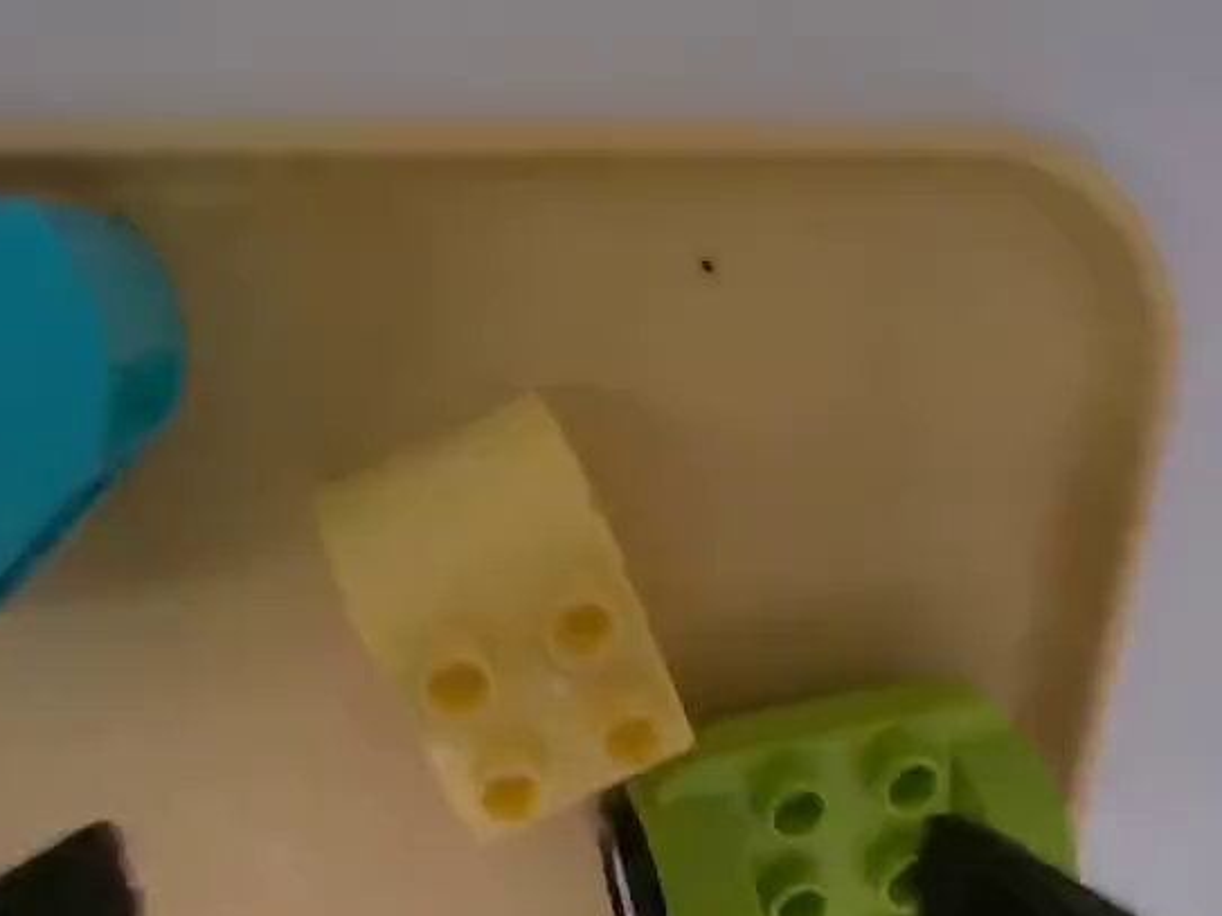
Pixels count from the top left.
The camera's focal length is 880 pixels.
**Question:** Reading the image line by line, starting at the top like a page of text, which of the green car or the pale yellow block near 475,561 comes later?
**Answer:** the green car

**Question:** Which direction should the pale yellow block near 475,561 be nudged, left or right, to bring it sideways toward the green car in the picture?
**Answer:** right

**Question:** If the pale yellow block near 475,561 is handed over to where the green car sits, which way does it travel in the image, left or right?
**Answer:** right

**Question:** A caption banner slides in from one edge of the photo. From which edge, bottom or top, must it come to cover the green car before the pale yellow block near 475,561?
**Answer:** bottom

